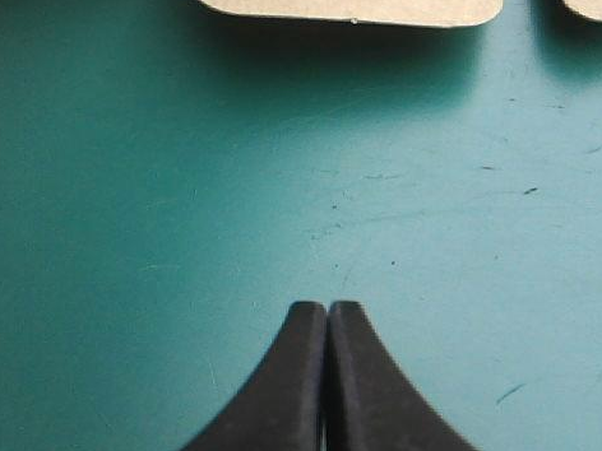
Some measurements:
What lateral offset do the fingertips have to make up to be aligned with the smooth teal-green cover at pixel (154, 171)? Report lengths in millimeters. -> left: 72 millimeters
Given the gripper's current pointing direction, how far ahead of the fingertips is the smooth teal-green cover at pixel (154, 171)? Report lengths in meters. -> approximately 0.15 meters
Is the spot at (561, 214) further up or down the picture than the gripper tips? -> up
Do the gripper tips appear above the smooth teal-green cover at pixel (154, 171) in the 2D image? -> no
